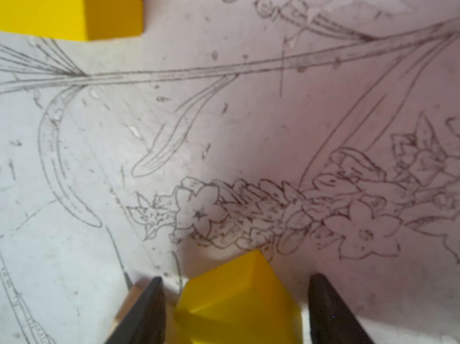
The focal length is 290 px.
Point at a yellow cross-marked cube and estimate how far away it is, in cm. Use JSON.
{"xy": [236, 310], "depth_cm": 8.7}
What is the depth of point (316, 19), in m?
0.07
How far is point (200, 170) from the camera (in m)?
0.09
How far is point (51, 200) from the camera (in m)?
0.11
